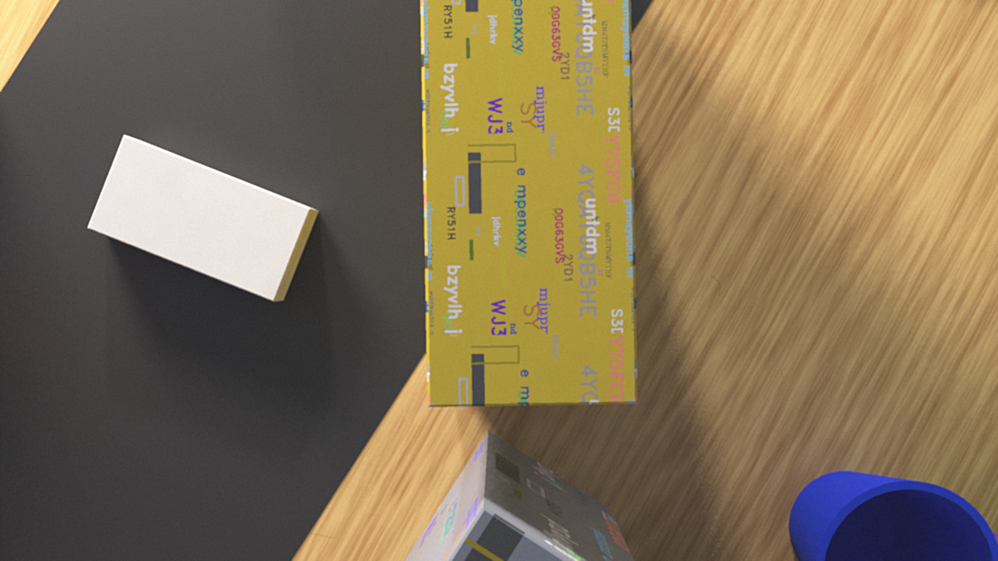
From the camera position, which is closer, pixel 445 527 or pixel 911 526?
pixel 445 527

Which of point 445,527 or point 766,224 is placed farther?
point 766,224

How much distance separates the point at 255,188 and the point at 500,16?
0.205 metres

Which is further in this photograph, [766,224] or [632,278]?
[766,224]

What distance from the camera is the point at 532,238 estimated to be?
480mm

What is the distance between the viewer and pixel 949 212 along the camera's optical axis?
685mm

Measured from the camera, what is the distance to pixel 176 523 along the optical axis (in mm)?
686

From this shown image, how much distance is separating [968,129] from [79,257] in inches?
14.86

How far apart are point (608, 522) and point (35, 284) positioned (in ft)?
0.853

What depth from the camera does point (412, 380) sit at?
2.250 feet

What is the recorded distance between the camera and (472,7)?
47.9cm

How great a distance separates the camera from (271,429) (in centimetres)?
68.6

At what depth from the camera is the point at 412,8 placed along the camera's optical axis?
2.244 ft

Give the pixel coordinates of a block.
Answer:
(203,219)

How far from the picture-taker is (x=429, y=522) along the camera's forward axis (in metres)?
0.680

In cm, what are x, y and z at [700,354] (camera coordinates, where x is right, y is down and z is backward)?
(8.5, 3.1, -68.6)

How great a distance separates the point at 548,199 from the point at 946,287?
0.270 meters

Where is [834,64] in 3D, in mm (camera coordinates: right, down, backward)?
(141, -91, -685)
